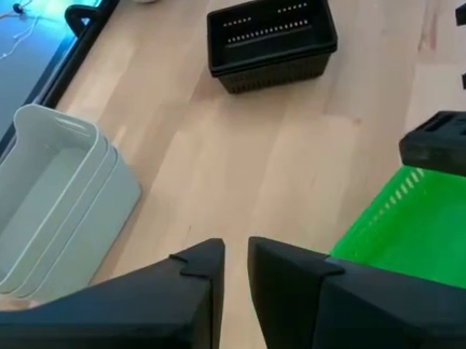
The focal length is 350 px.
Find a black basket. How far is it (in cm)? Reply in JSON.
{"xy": [272, 37], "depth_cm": 52.2}
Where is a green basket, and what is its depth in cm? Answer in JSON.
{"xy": [447, 229], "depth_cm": 35.0}
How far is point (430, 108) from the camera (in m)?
0.429
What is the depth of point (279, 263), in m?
0.078
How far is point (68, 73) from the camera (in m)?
0.604
